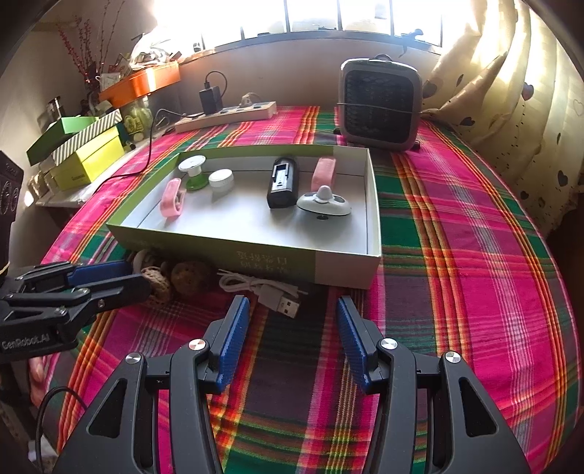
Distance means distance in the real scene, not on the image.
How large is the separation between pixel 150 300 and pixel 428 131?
1.734ft

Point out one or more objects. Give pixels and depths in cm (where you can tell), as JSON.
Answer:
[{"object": "loosely coiled white USB cable", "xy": [266, 288]}, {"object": "power strip", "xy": [226, 115], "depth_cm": 43.1}, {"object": "loud pink-green plaid cloth", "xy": [456, 237], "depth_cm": 16.6}, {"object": "shallow green cardboard box", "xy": [339, 268], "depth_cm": 13.1}, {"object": "squarish heater", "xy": [380, 106], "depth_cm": 23.9}]

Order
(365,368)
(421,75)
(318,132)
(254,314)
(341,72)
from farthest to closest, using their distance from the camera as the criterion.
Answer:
(421,75) → (318,132) → (341,72) → (254,314) → (365,368)

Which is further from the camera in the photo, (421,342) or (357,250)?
(357,250)

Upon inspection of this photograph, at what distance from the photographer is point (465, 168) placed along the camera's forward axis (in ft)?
0.837

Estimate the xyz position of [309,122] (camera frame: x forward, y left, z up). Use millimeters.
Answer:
(392, -38, 239)

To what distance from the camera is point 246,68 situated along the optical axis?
492 millimetres

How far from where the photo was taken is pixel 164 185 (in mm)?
243

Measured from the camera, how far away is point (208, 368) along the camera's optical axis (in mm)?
70

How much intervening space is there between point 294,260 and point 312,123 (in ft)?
1.160

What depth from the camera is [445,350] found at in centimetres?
10.6

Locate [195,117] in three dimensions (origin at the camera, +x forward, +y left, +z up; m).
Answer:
(0.456, 0.236, 0.316)

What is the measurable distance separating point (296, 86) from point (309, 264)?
586 mm

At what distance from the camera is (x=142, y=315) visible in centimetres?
14.2

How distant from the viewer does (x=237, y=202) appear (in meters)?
0.220

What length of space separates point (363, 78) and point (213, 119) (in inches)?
14.02

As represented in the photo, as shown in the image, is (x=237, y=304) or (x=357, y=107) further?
(x=357, y=107)

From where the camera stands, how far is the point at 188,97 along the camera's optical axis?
57.2 centimetres
